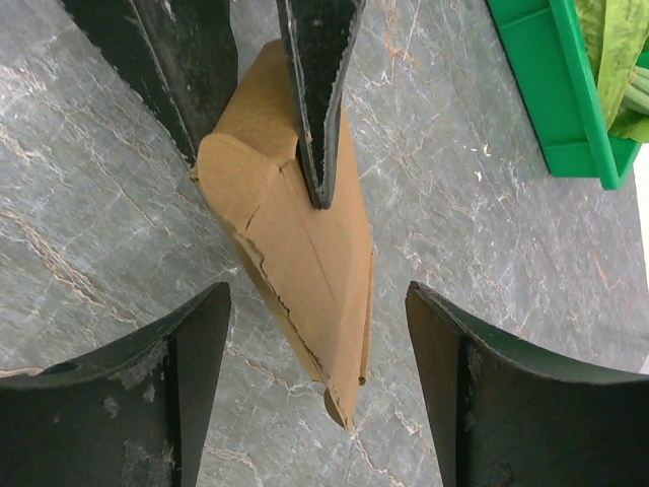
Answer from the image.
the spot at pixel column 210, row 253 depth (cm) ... 20.5
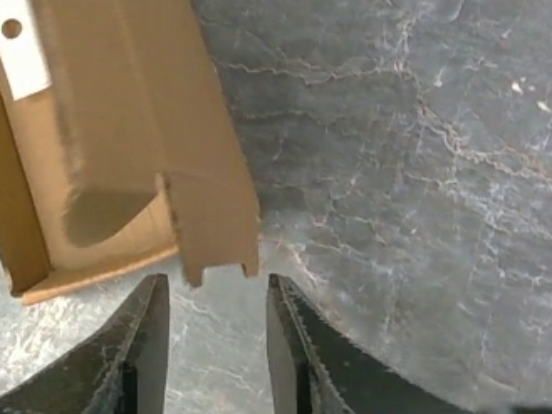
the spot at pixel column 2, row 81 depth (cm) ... 23.4
